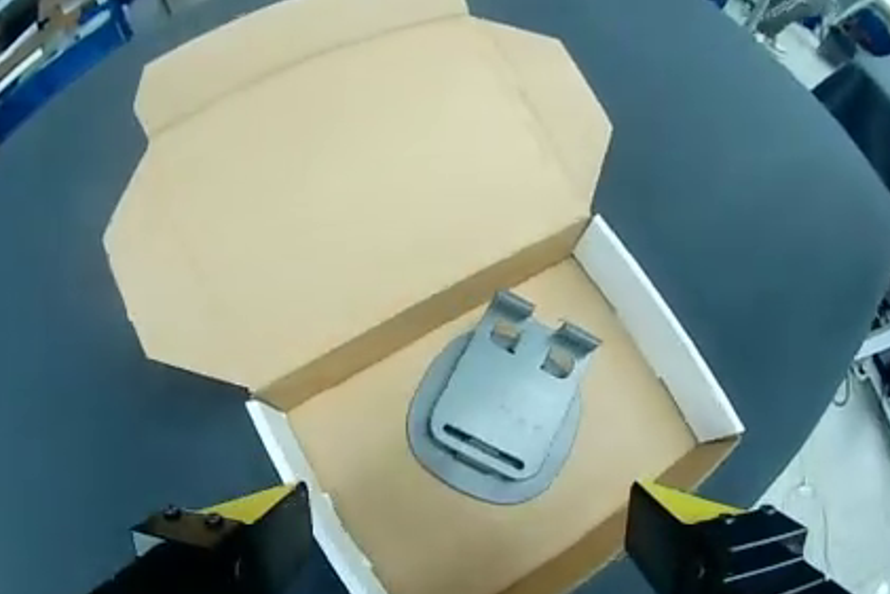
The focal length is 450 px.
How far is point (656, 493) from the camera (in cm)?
9.8
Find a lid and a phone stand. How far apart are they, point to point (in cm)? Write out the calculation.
Lid: at (341, 174), depth ≈ 19.5 cm
Phone stand: at (502, 419), depth ≈ 22.0 cm
Difference in the image plane ≈ 14.1 cm
Depth difference = 22.0 - 19.5 = 2.5 cm
Total distance = √(difference in the image plane² + depth difference²) = √(14.1² + 2.5²) = 14.3 cm
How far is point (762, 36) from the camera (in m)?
1.87
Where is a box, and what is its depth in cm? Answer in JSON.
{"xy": [660, 335], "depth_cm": 23.4}
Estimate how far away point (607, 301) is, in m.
0.26
